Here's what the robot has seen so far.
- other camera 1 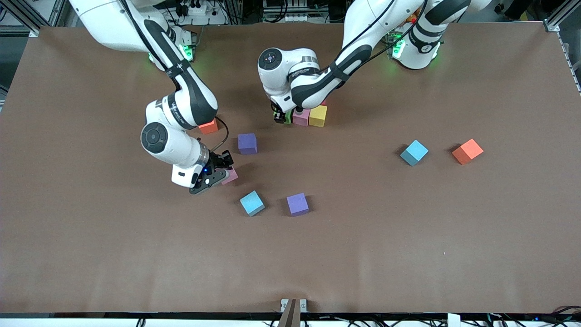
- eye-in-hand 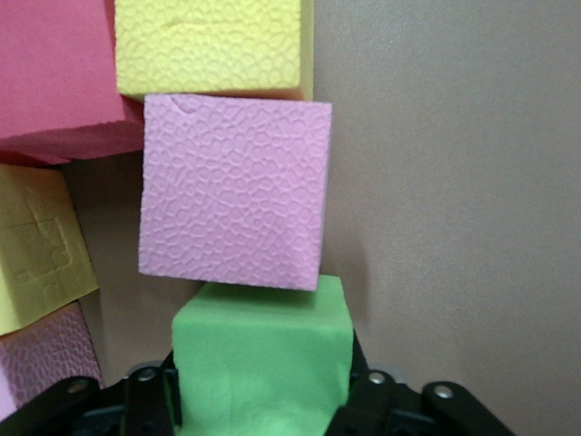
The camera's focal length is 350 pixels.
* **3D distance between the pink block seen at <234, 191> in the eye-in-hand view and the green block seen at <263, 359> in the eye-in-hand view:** 2.2 in
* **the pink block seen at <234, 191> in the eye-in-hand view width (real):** 2.4 in
